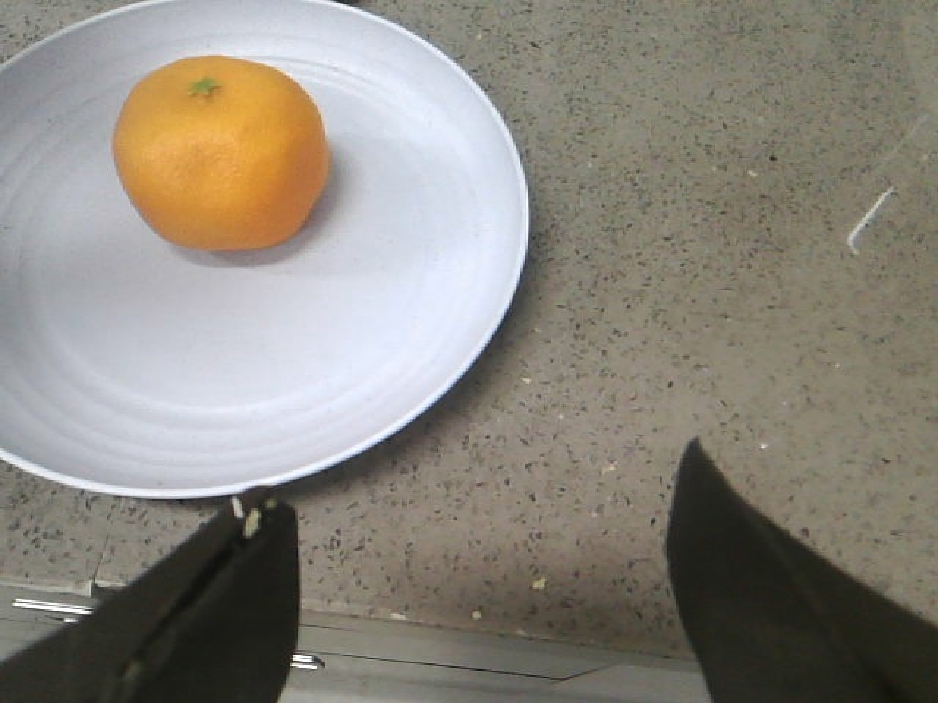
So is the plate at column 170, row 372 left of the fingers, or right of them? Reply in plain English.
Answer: Confirmed: left.
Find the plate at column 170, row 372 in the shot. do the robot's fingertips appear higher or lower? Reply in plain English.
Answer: In the shot, the robot's fingertips appear lower than the plate at column 170, row 372.
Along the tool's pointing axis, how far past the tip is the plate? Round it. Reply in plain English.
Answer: The plate: 0.14 m.
